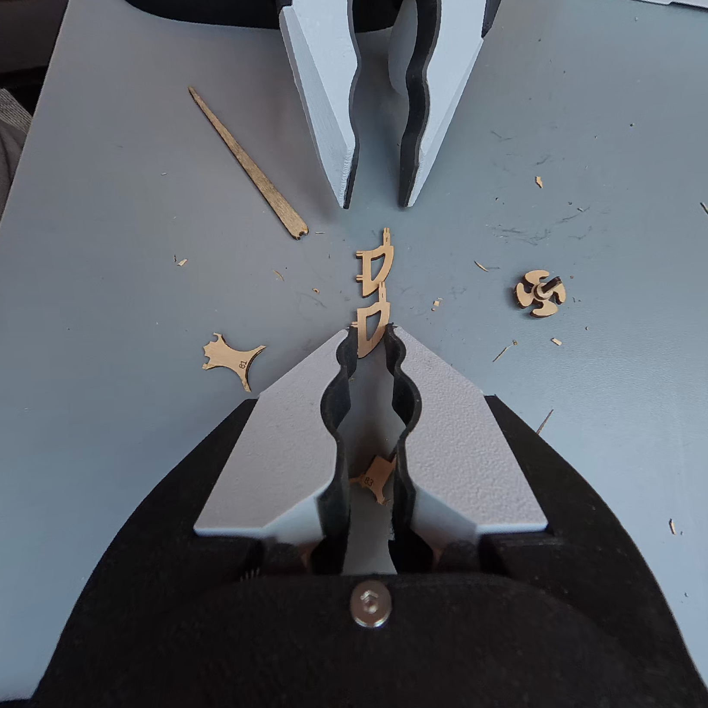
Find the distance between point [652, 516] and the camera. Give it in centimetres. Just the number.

13.2

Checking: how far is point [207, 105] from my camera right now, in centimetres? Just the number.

19.1

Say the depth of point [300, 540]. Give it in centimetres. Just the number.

6.9

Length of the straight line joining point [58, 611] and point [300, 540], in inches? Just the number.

5.4

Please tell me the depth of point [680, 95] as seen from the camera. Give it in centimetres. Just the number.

17.7

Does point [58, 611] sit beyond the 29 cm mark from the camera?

No

